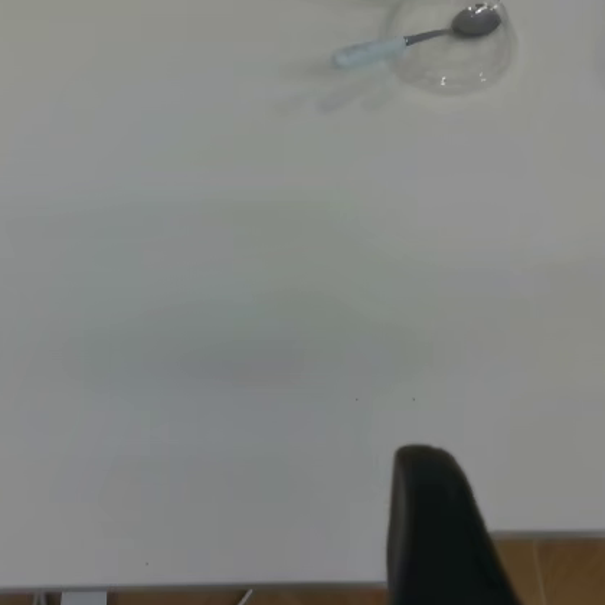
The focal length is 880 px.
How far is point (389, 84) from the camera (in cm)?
58.8
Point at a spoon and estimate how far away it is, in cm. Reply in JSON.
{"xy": [474, 22], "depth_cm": 60.5}
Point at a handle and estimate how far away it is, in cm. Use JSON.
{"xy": [363, 54], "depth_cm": 59.5}
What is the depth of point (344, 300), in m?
0.518
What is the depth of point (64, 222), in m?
0.541
